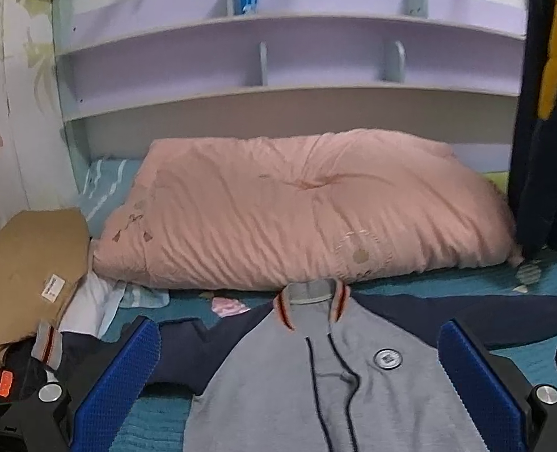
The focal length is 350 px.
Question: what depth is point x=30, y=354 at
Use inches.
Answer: 18.3 inches

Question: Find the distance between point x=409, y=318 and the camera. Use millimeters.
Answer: 647 millimeters

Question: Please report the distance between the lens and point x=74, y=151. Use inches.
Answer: 44.5 inches

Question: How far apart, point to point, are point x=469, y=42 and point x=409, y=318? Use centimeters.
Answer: 107.4 centimeters

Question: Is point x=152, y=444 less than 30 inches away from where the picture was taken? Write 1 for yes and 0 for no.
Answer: 1

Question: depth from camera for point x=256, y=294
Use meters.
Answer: 0.757 meters

